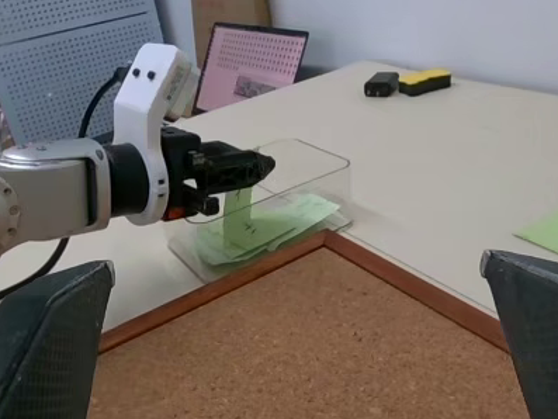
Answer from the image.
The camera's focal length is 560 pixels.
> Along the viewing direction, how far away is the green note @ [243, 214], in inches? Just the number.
16.2
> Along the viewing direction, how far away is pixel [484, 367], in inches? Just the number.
11.6
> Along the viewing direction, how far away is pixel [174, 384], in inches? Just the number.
12.1
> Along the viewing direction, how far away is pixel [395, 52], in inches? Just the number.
34.6
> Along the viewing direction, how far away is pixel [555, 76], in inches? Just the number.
27.0
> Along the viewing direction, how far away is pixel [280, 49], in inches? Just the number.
39.7
